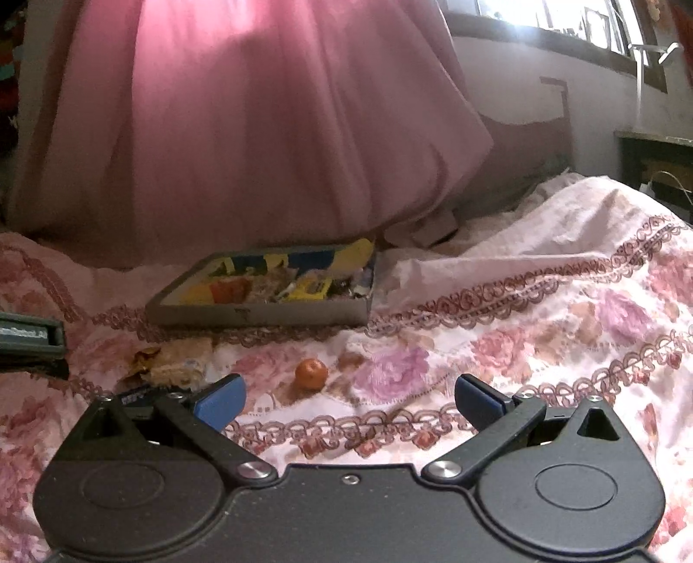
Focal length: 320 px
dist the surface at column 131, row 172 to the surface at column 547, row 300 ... 99cm
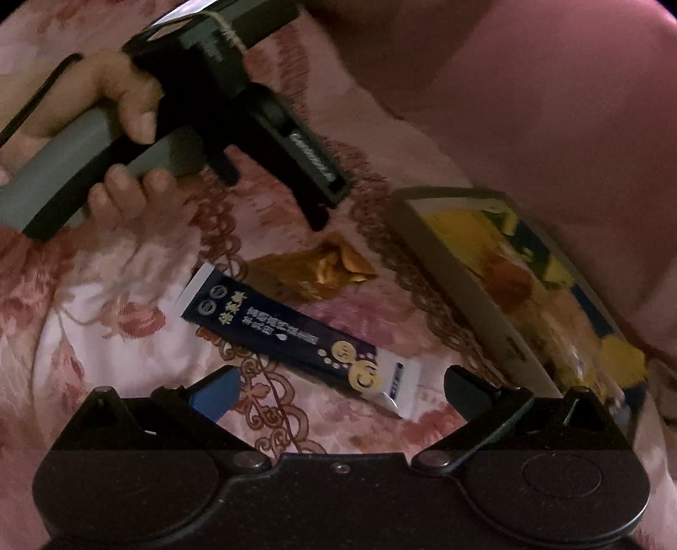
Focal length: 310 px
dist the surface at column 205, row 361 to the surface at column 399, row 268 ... 20cm
